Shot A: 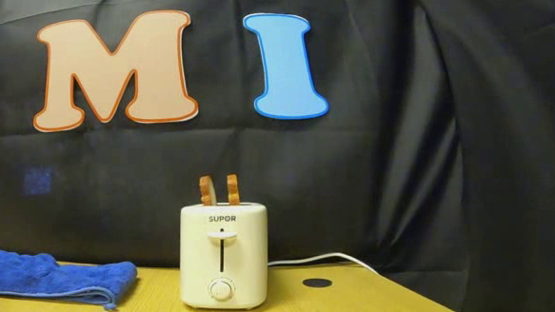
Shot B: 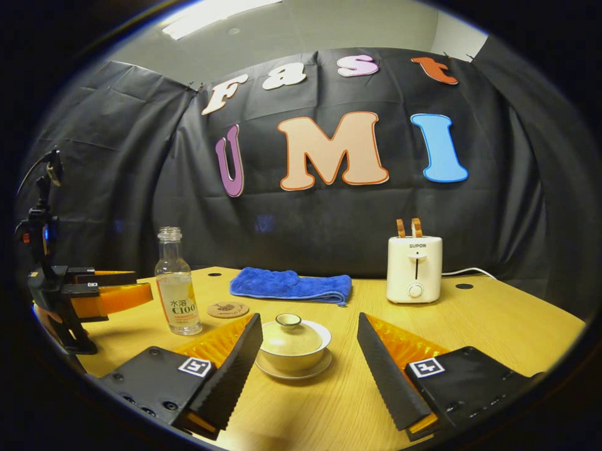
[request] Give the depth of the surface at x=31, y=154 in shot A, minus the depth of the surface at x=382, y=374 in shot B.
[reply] 46.9 centimetres
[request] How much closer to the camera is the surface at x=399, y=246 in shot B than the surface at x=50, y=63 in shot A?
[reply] 15.5 centimetres
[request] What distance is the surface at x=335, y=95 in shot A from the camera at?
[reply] around 68.4 centimetres
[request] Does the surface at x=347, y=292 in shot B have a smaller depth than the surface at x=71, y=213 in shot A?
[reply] yes
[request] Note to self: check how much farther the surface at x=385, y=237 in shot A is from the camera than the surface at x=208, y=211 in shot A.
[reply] around 25.2 centimetres
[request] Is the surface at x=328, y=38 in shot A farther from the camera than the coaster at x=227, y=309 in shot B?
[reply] yes
